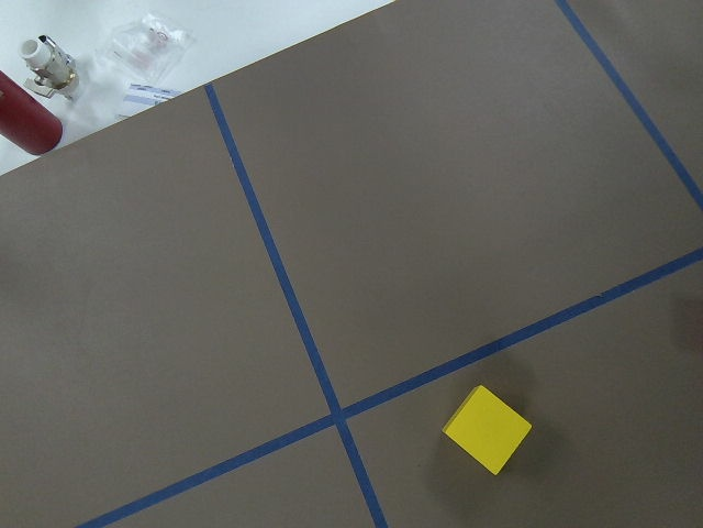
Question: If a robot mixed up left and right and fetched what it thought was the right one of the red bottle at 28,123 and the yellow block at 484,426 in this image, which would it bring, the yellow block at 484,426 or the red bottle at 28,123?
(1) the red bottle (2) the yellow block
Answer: (1) the red bottle

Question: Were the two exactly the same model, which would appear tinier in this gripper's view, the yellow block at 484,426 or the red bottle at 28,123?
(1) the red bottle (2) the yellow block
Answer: (1) the red bottle

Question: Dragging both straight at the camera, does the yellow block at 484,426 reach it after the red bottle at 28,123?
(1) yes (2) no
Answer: (2) no

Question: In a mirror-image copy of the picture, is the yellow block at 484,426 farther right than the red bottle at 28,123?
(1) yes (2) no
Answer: (2) no

